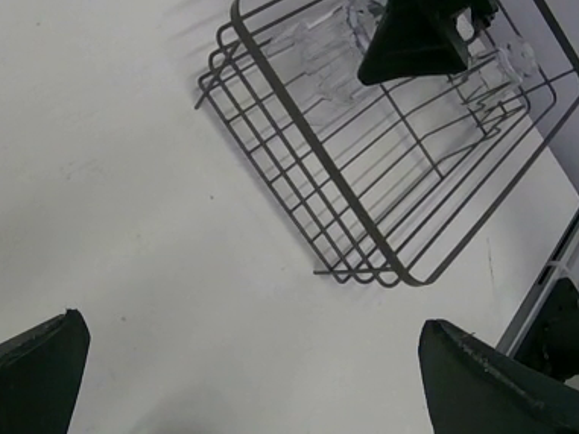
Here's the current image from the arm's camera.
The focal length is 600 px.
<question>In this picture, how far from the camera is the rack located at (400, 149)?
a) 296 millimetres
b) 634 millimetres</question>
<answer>b)</answer>
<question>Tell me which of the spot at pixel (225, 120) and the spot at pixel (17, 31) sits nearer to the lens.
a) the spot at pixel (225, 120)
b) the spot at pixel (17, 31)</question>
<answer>b)</answer>
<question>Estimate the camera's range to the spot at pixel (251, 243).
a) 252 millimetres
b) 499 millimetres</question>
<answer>b)</answer>
